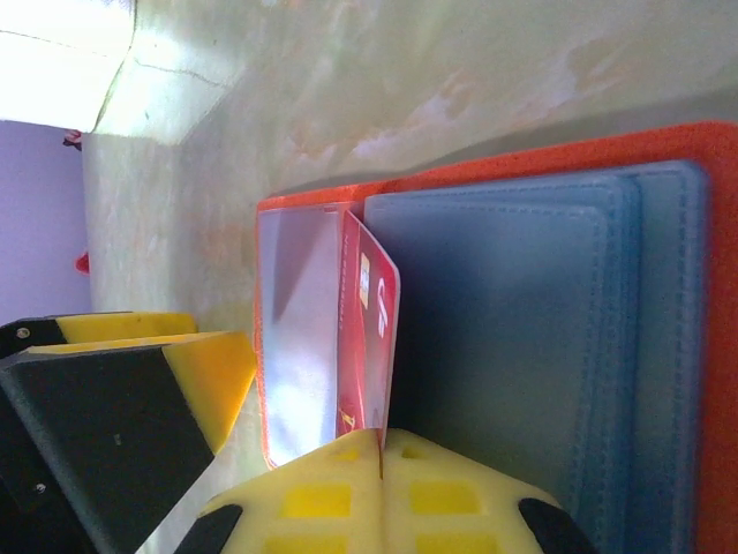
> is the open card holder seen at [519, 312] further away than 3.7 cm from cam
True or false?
true
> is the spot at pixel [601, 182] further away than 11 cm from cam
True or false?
false
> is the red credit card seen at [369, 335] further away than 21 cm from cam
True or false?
false
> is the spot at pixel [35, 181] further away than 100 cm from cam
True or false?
false
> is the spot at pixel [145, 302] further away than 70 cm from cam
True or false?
false
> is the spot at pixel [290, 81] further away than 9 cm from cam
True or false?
true
